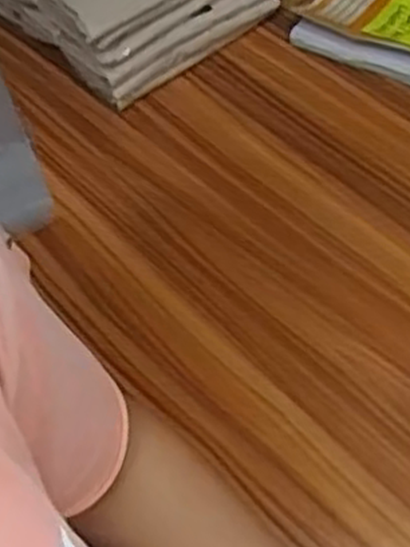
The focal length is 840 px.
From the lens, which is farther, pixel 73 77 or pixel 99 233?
pixel 73 77

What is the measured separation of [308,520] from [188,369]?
147 millimetres

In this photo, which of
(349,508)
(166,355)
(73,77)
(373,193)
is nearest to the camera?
(349,508)

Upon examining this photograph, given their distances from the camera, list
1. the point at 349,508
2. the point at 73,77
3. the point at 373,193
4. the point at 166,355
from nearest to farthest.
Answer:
the point at 349,508, the point at 166,355, the point at 373,193, the point at 73,77

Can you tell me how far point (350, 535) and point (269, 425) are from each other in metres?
0.095

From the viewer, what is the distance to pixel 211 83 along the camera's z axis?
84.7cm

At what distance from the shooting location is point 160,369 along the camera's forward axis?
26.01 inches

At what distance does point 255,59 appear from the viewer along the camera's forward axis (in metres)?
0.854

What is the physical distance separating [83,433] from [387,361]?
1.062ft

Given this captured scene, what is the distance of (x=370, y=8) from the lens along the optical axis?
887 mm

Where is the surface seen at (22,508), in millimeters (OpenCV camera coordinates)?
(-56, 71, 264)

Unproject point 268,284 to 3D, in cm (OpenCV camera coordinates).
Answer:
(5.3, 0.9, 69.1)

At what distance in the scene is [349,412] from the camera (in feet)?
2.029

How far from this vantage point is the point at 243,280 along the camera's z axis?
2.281 feet

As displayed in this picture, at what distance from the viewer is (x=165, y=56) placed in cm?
80.0

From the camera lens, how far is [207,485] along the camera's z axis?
1.545 feet

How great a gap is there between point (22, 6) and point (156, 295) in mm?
369

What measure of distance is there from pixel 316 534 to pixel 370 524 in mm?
36

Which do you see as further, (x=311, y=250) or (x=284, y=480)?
(x=311, y=250)

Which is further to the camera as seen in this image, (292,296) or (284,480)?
(292,296)

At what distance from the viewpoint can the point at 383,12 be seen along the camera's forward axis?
0.869m

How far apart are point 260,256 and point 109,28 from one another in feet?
0.804

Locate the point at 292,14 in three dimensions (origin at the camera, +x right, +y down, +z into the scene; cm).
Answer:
(9.2, -27.1, 86.2)
